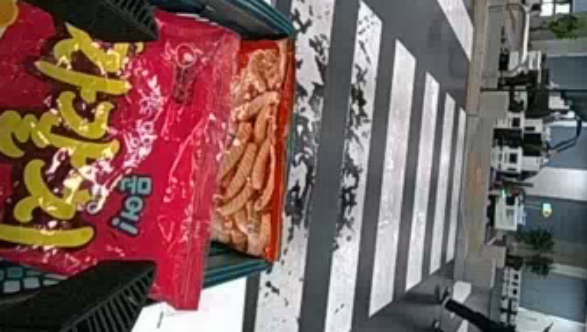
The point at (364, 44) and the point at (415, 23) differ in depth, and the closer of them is the point at (364, 44).
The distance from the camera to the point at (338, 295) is 2.6 meters.
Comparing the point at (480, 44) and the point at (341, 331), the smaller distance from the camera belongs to the point at (341, 331).
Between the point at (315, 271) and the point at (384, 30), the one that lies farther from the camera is the point at (384, 30).
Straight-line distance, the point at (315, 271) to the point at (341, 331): 0.7 meters.
